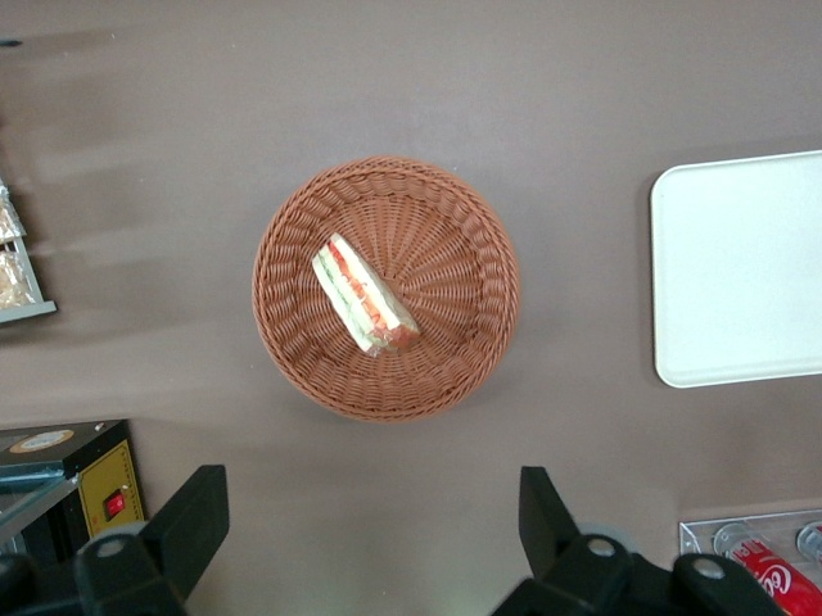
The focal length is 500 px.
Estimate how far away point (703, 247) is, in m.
0.585
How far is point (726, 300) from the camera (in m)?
0.595
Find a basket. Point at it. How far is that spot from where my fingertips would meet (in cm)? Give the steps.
Where the fingertips would meet: pixel (377, 474), depth ≈ 16.3 cm
Basket: pixel (415, 221), depth ≈ 56.9 cm
Ahead = object depth − fingertip depth = 56.9 − 16.3 = 40.6 cm
Right of the fingertips ≈ 1.3 cm
Down from the fingertips ≈ -15.9 cm
Total distance = √(ahead² + right² + down²) = √(40.6² + 1.3² + (-15.9)²) = 43.6 cm
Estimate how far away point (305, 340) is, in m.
0.592
